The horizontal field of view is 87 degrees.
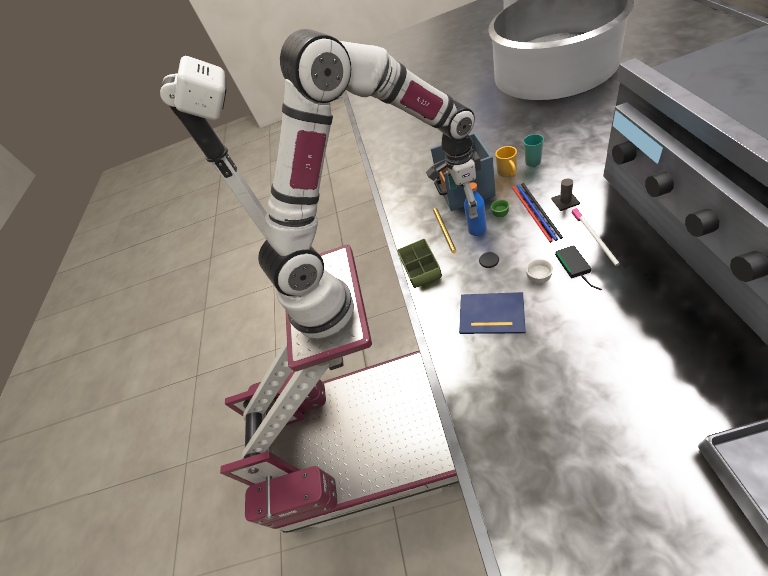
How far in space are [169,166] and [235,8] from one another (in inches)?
64.65

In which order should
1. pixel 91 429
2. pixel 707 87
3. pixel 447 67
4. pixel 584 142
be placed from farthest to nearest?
pixel 91 429 → pixel 447 67 → pixel 584 142 → pixel 707 87

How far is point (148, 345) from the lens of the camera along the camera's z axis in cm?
262.1

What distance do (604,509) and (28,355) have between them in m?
3.654

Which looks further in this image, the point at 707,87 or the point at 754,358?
the point at 707,87

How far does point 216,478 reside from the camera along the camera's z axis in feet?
6.375

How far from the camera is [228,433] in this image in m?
2.073

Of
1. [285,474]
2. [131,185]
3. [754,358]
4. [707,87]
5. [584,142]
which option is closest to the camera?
[754,358]

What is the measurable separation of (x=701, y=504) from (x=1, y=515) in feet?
10.089

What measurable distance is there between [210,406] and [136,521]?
0.590m

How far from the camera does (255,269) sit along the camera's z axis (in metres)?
2.787

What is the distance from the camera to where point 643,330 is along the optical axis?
2.985 feet

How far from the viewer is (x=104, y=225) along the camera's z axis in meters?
3.736

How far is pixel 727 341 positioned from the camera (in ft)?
2.784

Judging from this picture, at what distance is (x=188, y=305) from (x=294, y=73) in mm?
2458

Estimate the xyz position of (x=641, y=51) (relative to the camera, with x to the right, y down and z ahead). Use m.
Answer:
(0.989, -0.908, 1.552)

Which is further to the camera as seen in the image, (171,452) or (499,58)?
(171,452)

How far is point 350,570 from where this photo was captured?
1566mm

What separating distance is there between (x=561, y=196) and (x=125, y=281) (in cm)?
318.0

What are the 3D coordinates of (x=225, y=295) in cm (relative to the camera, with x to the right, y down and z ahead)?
(-106.3, 5.0, 271.0)

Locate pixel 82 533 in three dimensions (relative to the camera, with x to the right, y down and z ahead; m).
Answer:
(-1.463, 1.191, 1.960)

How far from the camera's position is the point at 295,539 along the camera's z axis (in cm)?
168.6

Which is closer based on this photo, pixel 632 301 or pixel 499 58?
pixel 632 301
